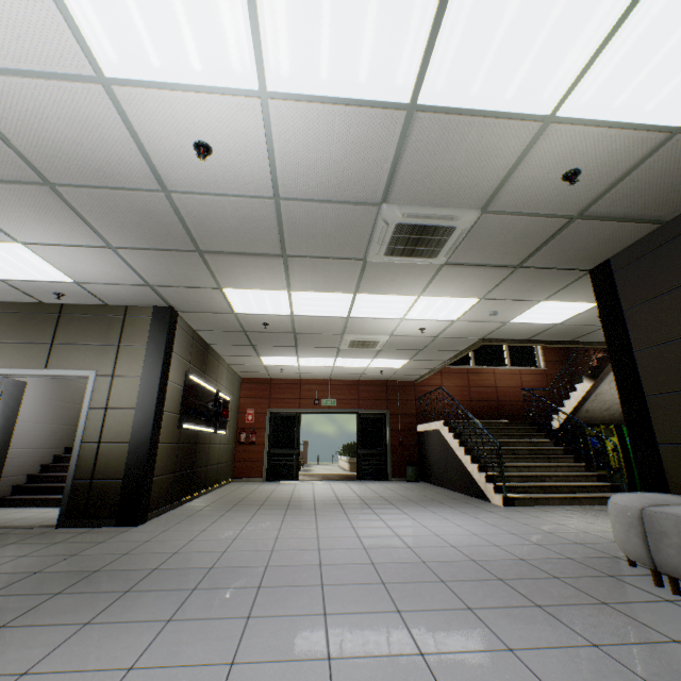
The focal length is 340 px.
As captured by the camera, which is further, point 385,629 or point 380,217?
point 380,217

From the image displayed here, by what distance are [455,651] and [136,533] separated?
13.6 feet

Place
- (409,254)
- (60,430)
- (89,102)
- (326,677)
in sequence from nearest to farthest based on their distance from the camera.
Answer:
(326,677), (89,102), (409,254), (60,430)

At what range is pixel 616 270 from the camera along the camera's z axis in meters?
4.11

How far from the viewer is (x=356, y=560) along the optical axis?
3348mm

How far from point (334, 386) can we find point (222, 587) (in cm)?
914

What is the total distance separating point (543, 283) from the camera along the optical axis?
15.9ft

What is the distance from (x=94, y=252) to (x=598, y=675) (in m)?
5.58

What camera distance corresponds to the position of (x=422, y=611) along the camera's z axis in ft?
7.59

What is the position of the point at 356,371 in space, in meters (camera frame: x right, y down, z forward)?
(0.52, 0.98, 10.66)

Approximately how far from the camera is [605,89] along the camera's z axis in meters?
2.22

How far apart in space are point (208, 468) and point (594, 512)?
779cm

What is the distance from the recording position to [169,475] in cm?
584

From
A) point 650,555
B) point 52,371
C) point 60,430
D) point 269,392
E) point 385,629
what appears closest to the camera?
point 385,629

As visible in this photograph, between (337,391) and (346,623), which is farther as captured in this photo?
(337,391)

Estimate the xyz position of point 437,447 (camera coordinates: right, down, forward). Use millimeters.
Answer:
(2842, 3121, 9938)

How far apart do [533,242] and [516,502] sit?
501 centimetres

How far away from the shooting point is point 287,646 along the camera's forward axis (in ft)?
6.25

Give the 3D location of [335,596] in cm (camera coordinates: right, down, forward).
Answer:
(-4, 191, 254)

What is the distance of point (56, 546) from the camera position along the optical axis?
3787 millimetres

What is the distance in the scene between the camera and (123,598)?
2500 mm

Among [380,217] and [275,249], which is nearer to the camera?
[380,217]

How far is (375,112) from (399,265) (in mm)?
2164
